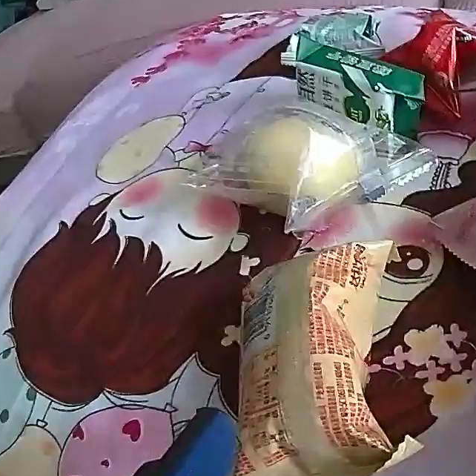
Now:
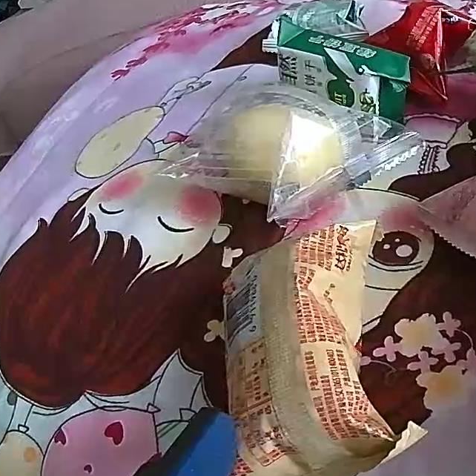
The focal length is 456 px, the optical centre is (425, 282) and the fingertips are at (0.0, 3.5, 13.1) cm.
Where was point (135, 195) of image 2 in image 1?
[155, 202]
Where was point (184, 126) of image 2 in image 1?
[205, 136]
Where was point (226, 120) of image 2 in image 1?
[246, 133]
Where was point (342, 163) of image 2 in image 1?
[357, 178]
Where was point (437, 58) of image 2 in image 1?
[450, 76]
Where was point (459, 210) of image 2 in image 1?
[468, 227]
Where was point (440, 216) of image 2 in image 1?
[450, 231]
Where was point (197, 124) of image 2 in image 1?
[217, 135]
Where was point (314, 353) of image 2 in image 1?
[322, 364]
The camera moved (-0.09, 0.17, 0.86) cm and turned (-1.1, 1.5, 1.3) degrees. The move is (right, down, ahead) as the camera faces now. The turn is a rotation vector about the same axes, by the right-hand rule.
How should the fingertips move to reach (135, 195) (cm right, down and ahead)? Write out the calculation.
Same point in image 1: (155, 202)
Lens distortion: too large to triangulate
Depth ≈ 20.3 cm
Right of the camera ≈ -15.4 cm
Down from the camera ≈ -4.6 cm
Offset = (right, down, depth) − fingertips = (-15.4, -4.6, 20.3) − (0.0, 3.5, 13.1) = (-15.4, -8.1, 7.2) cm
If I closed now, would that point be between the fingertips? no
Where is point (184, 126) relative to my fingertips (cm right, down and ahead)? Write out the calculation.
Same point in image 1: (205, 136)
Lens distortion: too large to triangulate
Depth ≈ 23.0 cm
Right of the camera ≈ -14.2 cm
Down from the camera ≈ -9.2 cm
Offset = (right, down, depth) − fingertips = (-14.2, -9.2, 23.0) − (0.0, 3.5, 13.1) = (-14.2, -12.7, 9.9) cm
If I closed now, would that point be between the fingertips? no
